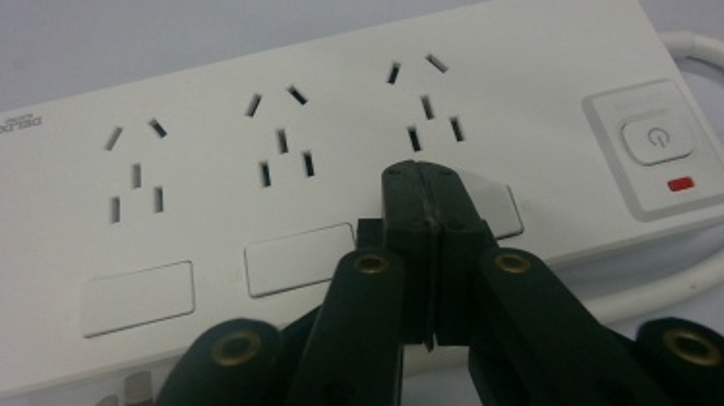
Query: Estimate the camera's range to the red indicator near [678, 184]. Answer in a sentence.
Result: The range from the camera to the red indicator near [678, 184] is 11.0 cm.
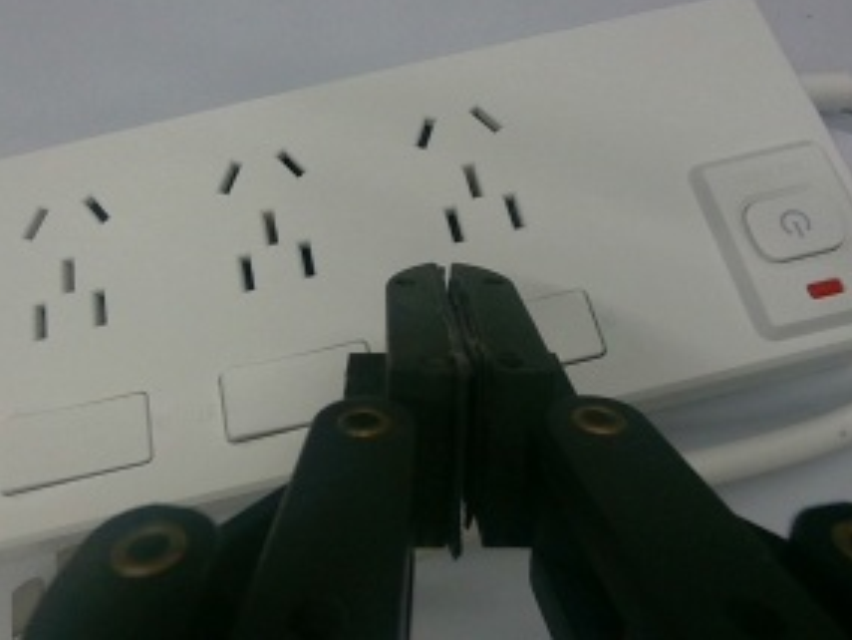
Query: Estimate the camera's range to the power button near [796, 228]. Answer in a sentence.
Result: The range from the camera to the power button near [796, 228] is 12.6 cm.
